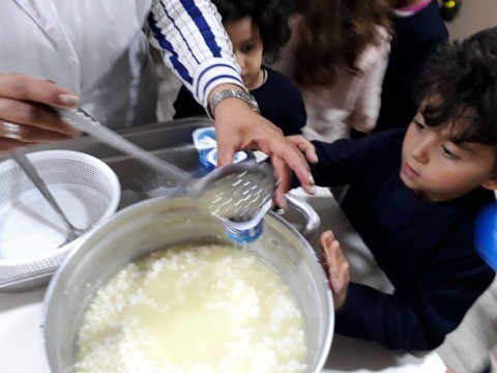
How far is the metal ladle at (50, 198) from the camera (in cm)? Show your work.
Endpoints: (17, 150), (76, 238)
Physical size ≈ 15.8 cm
Size in the image = √((76 - 17)² + (238 - 150)²) = 106 px
Focal length ≈ 470 px
Distance = focal length · physical size / size in the image = 470 · 15.8 / 106 = 70.1 cm
